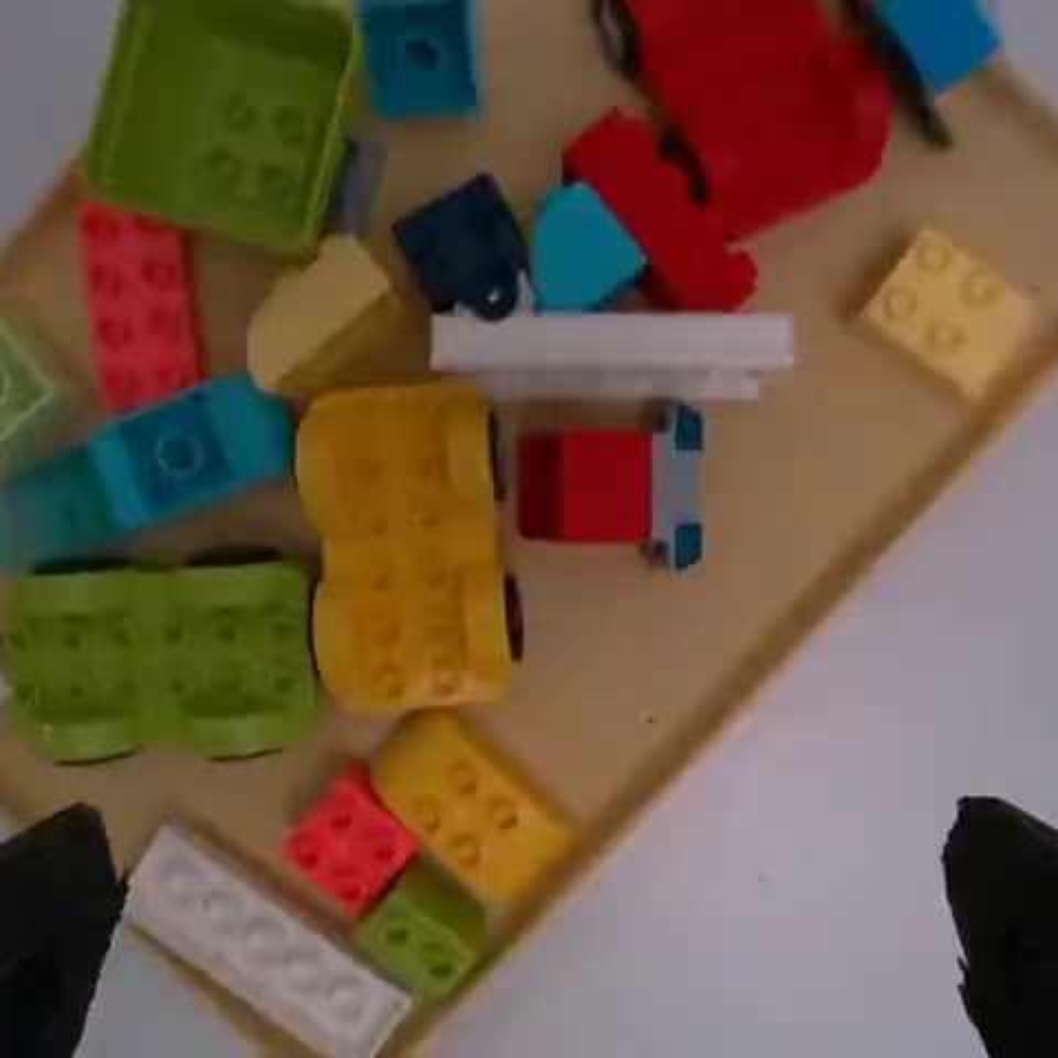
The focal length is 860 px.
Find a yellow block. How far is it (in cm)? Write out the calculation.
Pixel: (490, 827)
Opposite edges: (394, 731), (536, 873)
Size in pixels = √((536 - 394)² + (873 - 731)²) = 201 px
True size ≈ 6.2 cm
Depth = focal length × true size / size in pixels = 860 × 6.2 / 201 = 26.5 cm
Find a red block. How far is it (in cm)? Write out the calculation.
Pixel: (137, 263)
Opposite edges: (90, 309), (193, 297)
Size in pixels = √((193 - 90)² + (309 - 297)²) = 104 px
True size ≈ 3.2 cm
Depth = focal length × true size / size in pixels = 860 × 3.2 / 104 = 26.5 cm
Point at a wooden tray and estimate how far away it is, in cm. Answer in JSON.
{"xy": [646, 660], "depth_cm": 27.5}
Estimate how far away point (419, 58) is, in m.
0.249
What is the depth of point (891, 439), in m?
0.268
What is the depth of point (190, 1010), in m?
0.289
